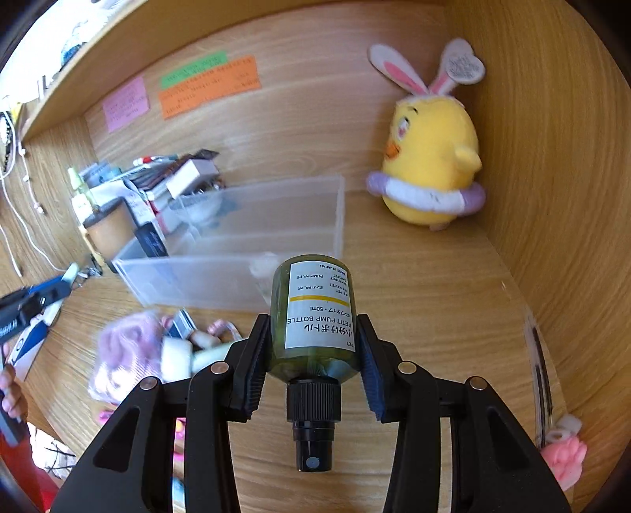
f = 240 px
<question>Is the surface at x=376, y=284 farther from the camera than the surface at x=140, y=210, or is it the other way around?</question>
<answer>the surface at x=140, y=210</answer>
<question>Is the surface at x=352, y=79 farther from the camera than the surface at x=336, y=327, or is it the other way around?</question>
<answer>the surface at x=352, y=79</answer>
<question>Is the surface at x=437, y=341 farther from the camera than the surface at x=267, y=300, or is it the other way around?</question>
<answer>the surface at x=267, y=300</answer>
<question>What's the distance to the surface at x=501, y=155 from the camera position? (in centimetres) Roughly is fine.</question>
<answer>20 centimeters</answer>
<question>Distance from the surface at x=501, y=155 to the surface at x=267, y=300? (in centimetres) Roughly is fine.</question>
<answer>31 centimeters</answer>
